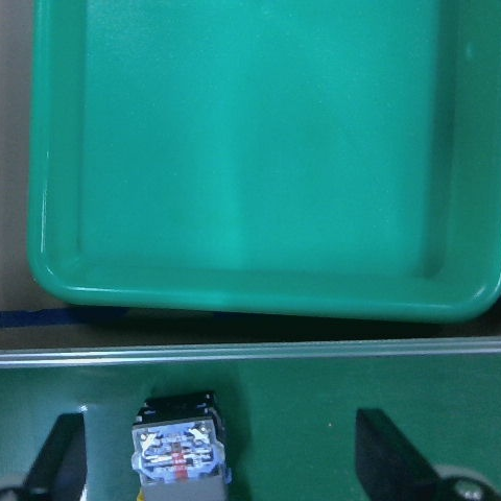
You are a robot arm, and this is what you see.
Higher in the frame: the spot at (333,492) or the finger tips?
The finger tips

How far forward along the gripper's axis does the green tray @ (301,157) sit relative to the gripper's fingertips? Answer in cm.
12.6

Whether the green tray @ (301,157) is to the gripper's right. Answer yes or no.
Yes

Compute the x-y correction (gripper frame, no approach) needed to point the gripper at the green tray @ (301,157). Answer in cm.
5.5 right; 9.7 up

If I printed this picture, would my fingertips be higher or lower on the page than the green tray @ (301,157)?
Lower

